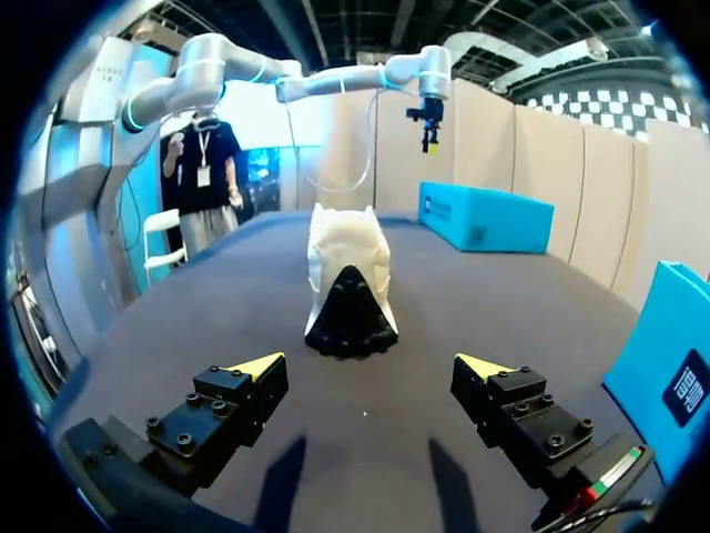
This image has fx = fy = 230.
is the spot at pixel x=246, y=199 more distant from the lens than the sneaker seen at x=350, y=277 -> Yep
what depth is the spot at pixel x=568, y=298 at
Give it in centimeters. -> 30.4 centimeters
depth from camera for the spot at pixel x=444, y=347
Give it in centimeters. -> 22.1 centimeters
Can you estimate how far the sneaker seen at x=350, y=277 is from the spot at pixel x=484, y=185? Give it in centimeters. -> 216.2 centimeters
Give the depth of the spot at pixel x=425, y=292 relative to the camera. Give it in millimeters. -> 328 millimeters
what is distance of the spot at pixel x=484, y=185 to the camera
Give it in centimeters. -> 187.9 centimeters
